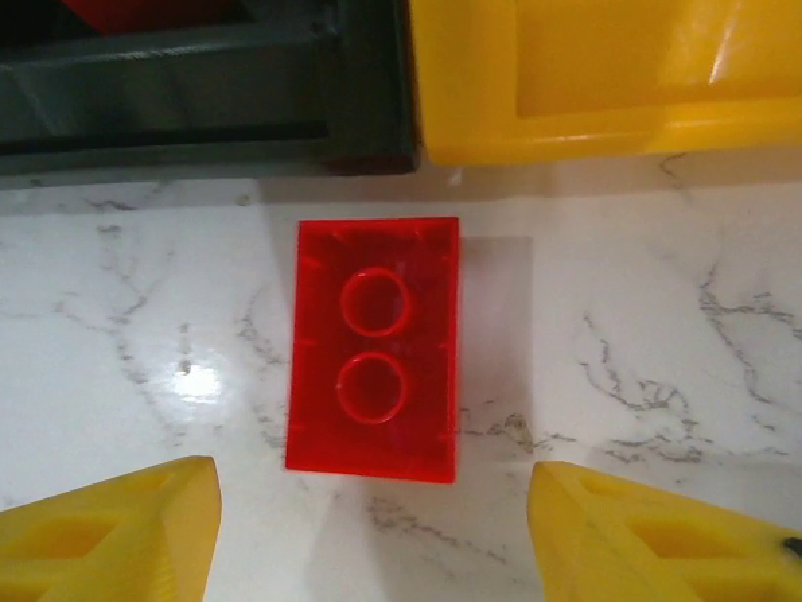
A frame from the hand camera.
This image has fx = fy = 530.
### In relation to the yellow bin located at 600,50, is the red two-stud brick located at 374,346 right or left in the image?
left

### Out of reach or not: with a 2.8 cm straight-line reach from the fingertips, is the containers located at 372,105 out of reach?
yes

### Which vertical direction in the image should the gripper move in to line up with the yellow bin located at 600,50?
up

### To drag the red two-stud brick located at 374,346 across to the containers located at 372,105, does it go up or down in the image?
up

